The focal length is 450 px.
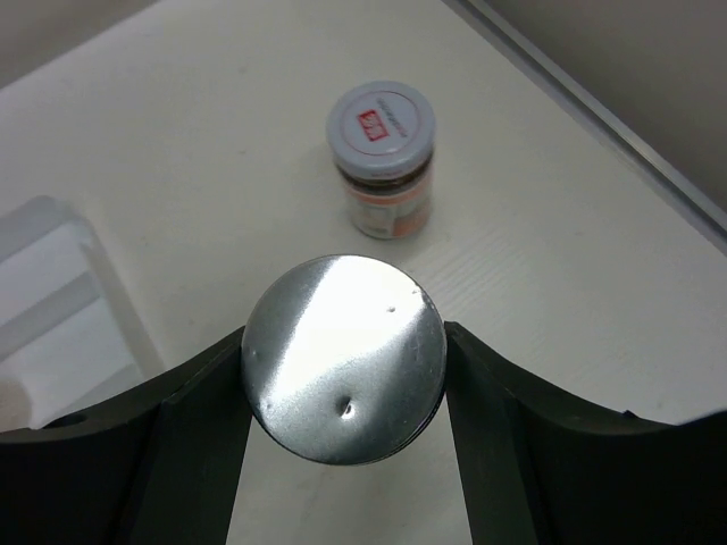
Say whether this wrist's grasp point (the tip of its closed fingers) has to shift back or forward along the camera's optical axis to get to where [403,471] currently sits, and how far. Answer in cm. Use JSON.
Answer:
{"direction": "forward", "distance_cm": 12.7}

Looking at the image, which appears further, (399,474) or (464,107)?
(464,107)

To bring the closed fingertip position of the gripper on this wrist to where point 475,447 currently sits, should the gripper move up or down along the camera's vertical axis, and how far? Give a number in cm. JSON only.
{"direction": "down", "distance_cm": 2.1}

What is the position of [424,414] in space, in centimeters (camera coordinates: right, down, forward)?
(1.5, 3.4, 11.1)

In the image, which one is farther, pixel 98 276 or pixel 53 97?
pixel 53 97

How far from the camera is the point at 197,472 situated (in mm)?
94

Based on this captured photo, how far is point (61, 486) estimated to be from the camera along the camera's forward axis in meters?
0.054

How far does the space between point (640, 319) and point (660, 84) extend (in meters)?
0.187

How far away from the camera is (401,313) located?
11.9 centimetres

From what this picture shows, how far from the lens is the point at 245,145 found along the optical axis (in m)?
0.375

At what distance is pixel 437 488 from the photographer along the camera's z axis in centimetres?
27.0

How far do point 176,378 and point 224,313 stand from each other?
9.25 inches

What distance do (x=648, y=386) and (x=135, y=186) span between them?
0.408 m

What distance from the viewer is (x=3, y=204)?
381 millimetres

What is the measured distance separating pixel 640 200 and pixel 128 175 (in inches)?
15.97

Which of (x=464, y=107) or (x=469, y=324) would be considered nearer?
(x=469, y=324)

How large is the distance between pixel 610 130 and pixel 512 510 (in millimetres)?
356

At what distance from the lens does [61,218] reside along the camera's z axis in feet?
1.179

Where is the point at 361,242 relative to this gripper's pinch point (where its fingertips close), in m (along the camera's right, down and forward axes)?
(0.002, -0.044, 0.183)

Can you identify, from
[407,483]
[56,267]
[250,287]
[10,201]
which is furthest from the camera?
[10,201]

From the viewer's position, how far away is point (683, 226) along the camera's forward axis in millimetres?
311

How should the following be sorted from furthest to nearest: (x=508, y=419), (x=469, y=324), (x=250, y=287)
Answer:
(x=250, y=287), (x=469, y=324), (x=508, y=419)

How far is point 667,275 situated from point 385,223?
0.194 metres

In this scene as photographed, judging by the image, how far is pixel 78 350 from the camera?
0.323 m

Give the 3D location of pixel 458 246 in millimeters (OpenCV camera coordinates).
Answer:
(67, -21, 323)

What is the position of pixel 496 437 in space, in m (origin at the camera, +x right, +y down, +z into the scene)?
(0.026, 0.031, 0.087)

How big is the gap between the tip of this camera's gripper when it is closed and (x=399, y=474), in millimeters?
165
